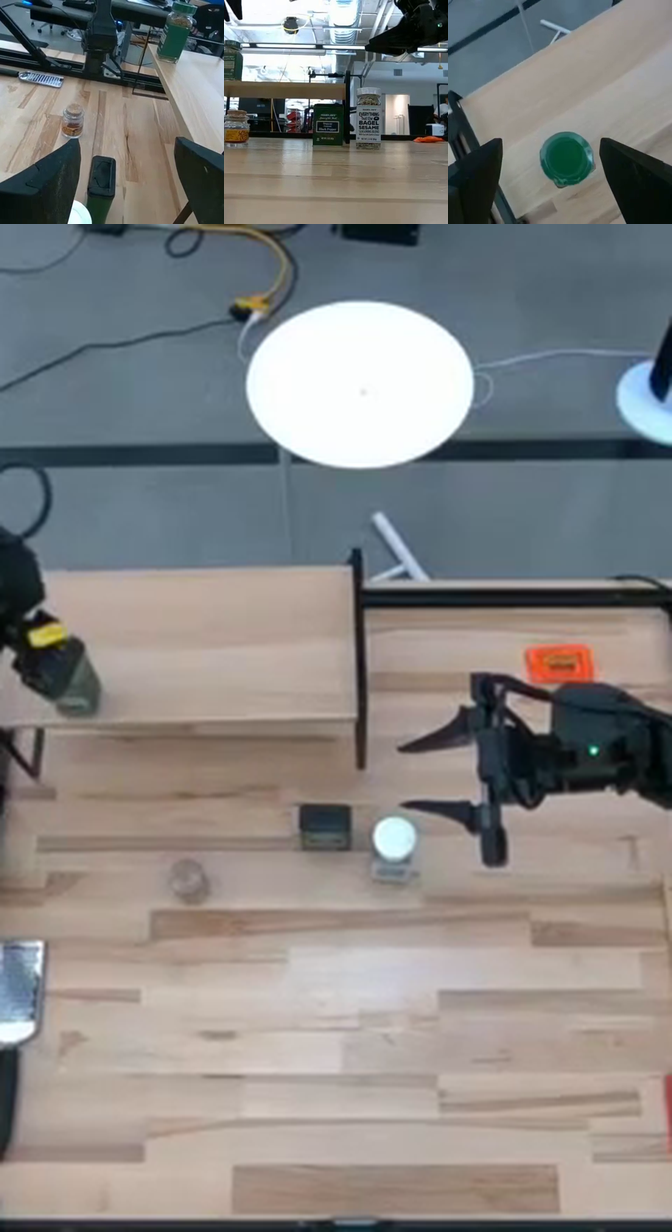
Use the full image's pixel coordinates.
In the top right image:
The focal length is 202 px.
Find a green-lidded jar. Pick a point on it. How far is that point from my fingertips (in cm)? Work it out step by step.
Where the fingertips would meet: at (554, 148), depth ≈ 11.0 cm
Green-lidded jar: at (565, 158), depth ≈ 16.5 cm
Ahead = object depth − fingertip depth = 16.5 − 11.0 = 5.5 cm
Right of the fingertips ≈ 1.5 cm
Down from the fingertips ≈ 1.8 cm
Straight-line distance = √(ahead² + right² + down²) = √(5.5² + 1.5² + 1.8²) = 6.0 cm
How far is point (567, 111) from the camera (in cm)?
28.6
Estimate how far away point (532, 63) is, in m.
0.315
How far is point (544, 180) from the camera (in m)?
0.266
